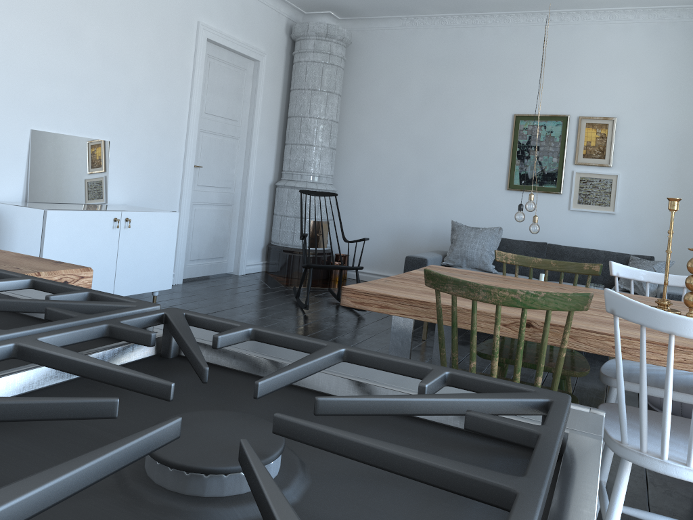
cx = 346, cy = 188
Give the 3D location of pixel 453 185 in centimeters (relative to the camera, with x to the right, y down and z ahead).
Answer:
(119, -4, 664)

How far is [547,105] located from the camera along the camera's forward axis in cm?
626

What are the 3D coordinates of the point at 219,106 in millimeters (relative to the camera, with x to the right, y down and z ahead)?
(-1292, -837, 6066)

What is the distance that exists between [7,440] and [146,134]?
16.6 feet

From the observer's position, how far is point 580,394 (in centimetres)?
344

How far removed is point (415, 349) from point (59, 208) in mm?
4258

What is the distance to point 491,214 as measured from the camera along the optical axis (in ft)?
21.2

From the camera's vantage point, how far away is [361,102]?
7157mm

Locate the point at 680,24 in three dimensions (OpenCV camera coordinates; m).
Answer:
(3.24, -1.60, 5.77)

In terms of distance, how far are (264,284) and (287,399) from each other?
576 cm

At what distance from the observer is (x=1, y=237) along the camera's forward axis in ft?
12.5

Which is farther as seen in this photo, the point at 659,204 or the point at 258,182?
the point at 258,182

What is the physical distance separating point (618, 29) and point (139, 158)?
15.7ft

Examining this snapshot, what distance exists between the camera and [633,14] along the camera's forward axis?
5.92 m

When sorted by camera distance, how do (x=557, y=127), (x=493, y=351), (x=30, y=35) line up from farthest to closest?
1. (x=557, y=127)
2. (x=30, y=35)
3. (x=493, y=351)

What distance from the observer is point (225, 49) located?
6.06m

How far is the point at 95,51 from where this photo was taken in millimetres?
4558

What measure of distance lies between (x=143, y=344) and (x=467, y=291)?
1.34 metres

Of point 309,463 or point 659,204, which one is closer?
point 309,463

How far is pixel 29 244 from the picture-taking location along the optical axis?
3.70m

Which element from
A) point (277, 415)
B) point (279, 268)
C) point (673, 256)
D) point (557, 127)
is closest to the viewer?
point (277, 415)

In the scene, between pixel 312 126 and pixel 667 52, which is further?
pixel 312 126

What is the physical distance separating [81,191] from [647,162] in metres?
5.13
